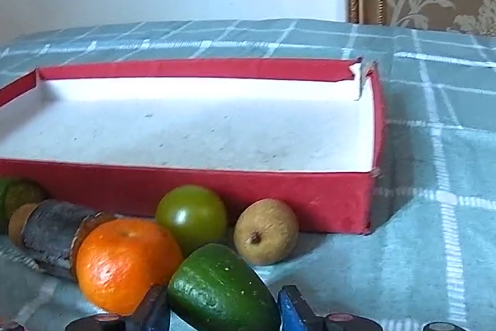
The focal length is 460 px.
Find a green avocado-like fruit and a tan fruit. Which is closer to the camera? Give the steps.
Green avocado-like fruit: at (224, 305), depth ≈ 12.5 cm
Tan fruit: at (266, 231), depth ≈ 20.1 cm
Comparison: 12.5 < 20.1
Closer: green avocado-like fruit
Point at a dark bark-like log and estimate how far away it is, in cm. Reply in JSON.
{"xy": [58, 240], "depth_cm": 19.3}
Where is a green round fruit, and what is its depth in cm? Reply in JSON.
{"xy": [192, 210], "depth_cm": 20.1}
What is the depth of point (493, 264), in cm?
19.2
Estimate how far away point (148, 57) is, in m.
0.555
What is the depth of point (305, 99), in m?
0.375
